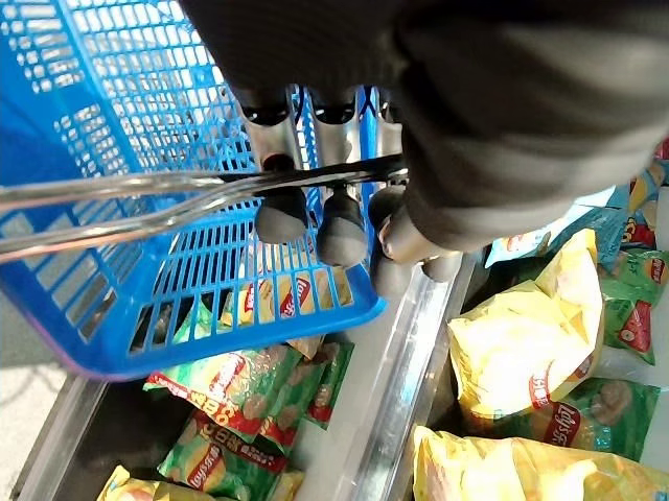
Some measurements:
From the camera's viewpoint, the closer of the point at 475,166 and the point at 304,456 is the point at 475,166.
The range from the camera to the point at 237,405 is 52.3cm.
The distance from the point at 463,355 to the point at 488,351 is 2.7cm.
